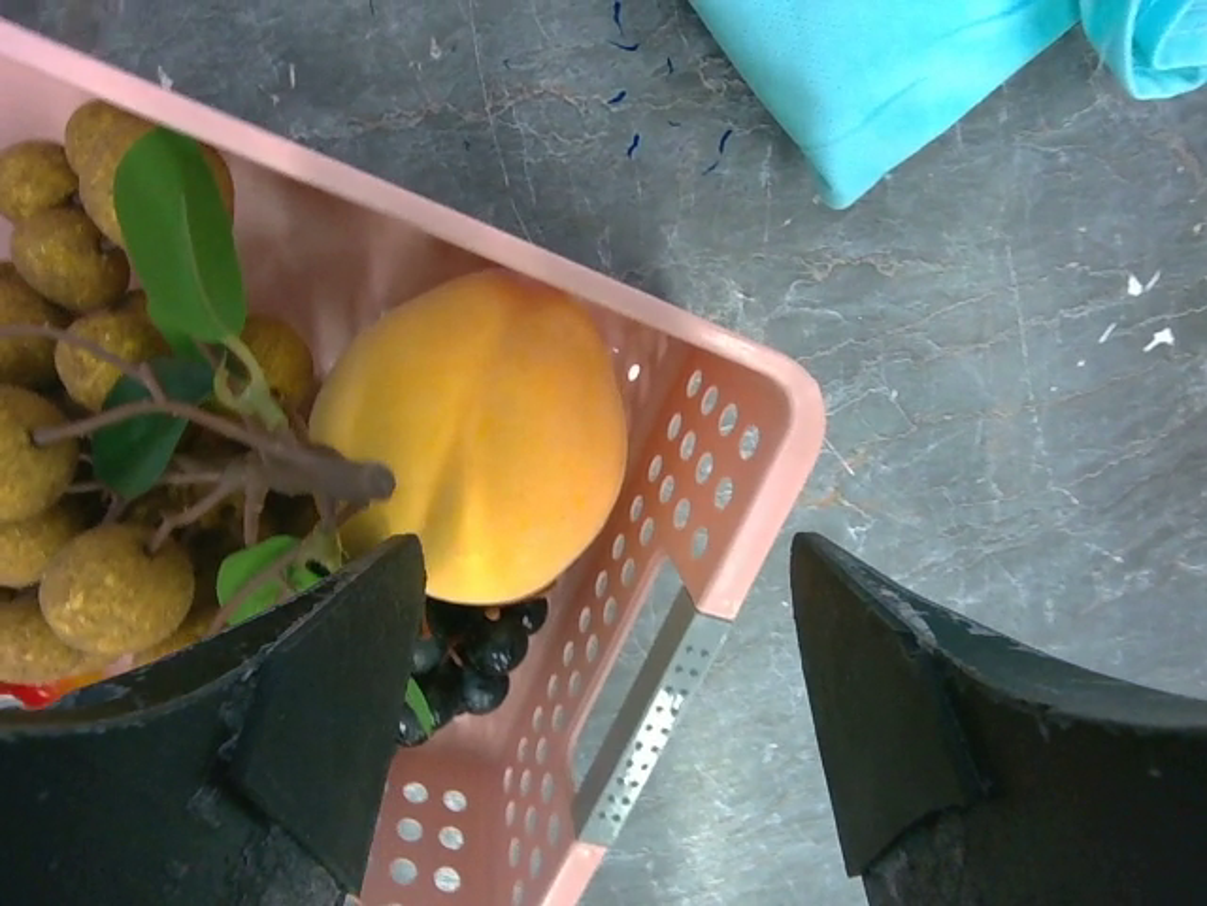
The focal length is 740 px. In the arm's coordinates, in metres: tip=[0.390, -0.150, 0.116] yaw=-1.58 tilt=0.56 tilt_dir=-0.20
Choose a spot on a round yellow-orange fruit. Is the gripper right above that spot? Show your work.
Round yellow-orange fruit: at (479, 387)
Where the gripper would land: (590, 492)
Gap right in the picture: about -0.024 m
Gap up in the picture: about 0.028 m
Picture right, in the arm's axes = (cos(yaw), sin(yaw)) = (cos(-1.58), sin(-1.58)) = (-0.009, -1.000)
Picture up, in the arm's axes = (-sin(yaw), cos(yaw)) = (1.000, -0.009)
Move = gap right * picture right + gap up * picture up = -0.024 * (-0.009, -1.000) + 0.028 * (1.000, -0.009) = (0.028, 0.024) m
Goal = tip + move = (0.390, -0.150) + (0.028, 0.024) = (0.418, -0.126) m
Length of the move = sqrt(0.028^2 + 0.024^2) = 0.037 m
Lined up (within 0.02 m)? 0.037 >= 0.02, so no
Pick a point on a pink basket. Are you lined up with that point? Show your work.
Pink basket: at (487, 822)
Where the gripper would land: (590, 492)
Gap right in the picture: about -0.036 m
Gap up in the picture: about -0.144 m
Picture right, in the arm's axes = (cos(yaw), sin(yaw)) = (cos(-1.58), sin(-1.58)) = (-0.009, -1.000)
Picture up, in the arm's axes = (-sin(yaw), cos(yaw)) = (1.000, -0.009)
Move = gap right * picture right + gap up * picture up = -0.036 * (-0.009, -1.000) + (-0.144) * (1.000, -0.009) = (-0.144, 0.037) m
Goal = tip + move = (0.390, -0.150) + (-0.144, 0.037) = (0.246, -0.113) m
Length of the move = sqrt((-0.144)^2 + 0.037^2) = 0.149 m
Lined up (within 0.02 m)? 0.149 >= 0.02, so no
